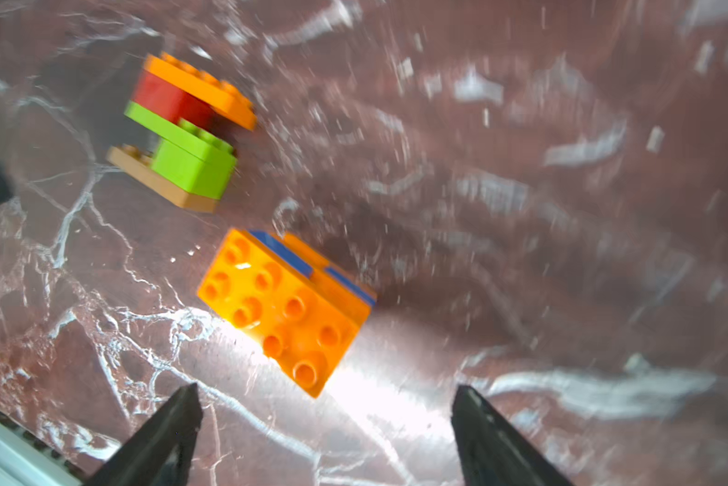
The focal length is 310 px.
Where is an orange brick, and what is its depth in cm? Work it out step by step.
Position in the image: (273, 304)
Opposite edges: (208, 271), (344, 353)
Span in pixels = √((344 - 208)² + (353 - 271)²) = 159 px
True span ≈ 6.5 cm
Distance from the camera = focal length × true span / span in pixels = 310 × 6.5 / 159 = 12.7 cm
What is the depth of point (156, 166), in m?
0.188
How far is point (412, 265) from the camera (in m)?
0.176
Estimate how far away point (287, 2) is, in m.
0.205
